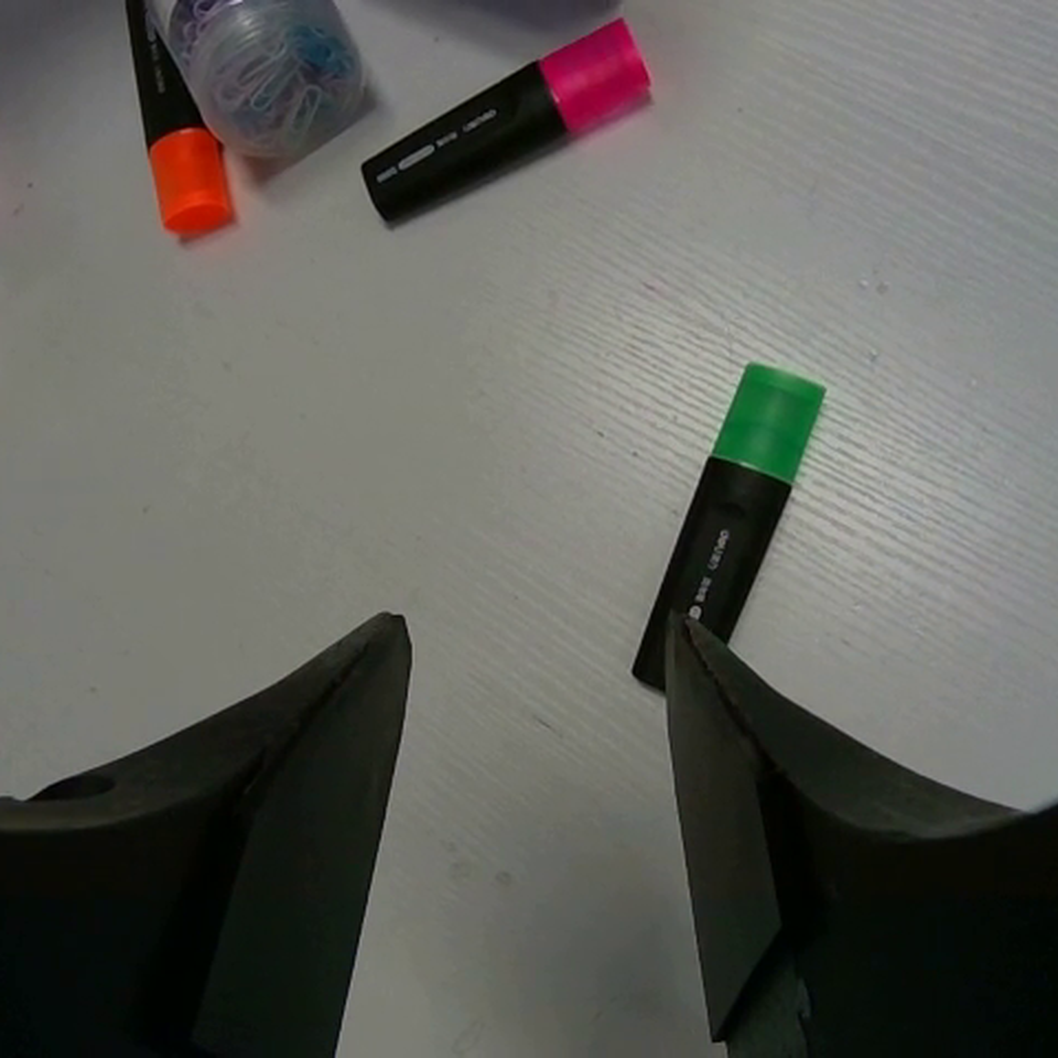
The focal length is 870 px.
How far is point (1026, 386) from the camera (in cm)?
26.2
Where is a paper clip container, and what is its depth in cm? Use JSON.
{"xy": [265, 67], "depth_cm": 28.2}
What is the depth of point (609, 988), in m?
0.268
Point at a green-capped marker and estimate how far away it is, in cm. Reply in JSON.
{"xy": [730, 527], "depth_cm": 26.2}
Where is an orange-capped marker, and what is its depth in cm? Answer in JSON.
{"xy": [166, 113], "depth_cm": 32.3}
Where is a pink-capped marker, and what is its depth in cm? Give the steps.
Position in the image: (510, 122)
Edge pixels: (370, 195), (643, 55)
Span in pixels = √((643 - 370)² + (195 - 55)²) = 307 px
True span ≈ 10.4 cm
Distance from the camera = focal length × true span / span in pixels = 870 × 10.4 / 307 = 29.5 cm
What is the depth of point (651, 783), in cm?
27.3
